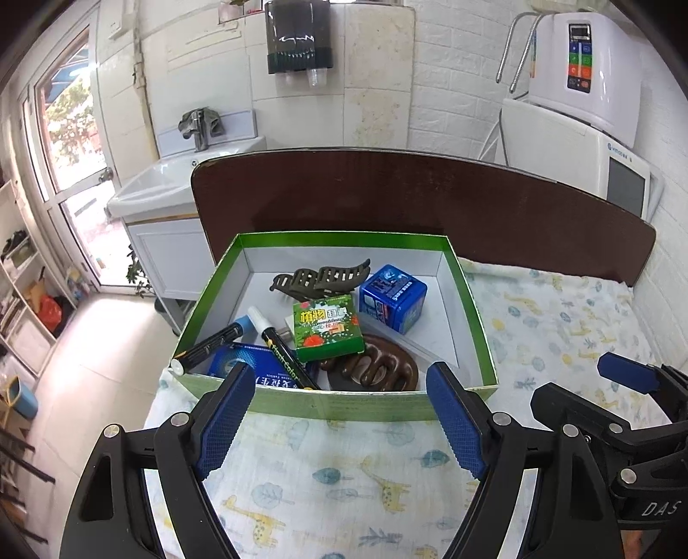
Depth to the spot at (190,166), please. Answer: 63.7 cm from the camera.
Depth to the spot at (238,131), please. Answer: 64.6 cm from the camera.
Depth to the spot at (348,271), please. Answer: 28.0 cm from the camera.
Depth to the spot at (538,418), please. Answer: 8.1 cm from the camera.
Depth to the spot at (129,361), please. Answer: 93.7 cm from the camera.
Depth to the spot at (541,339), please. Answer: 26.0 cm from the camera.
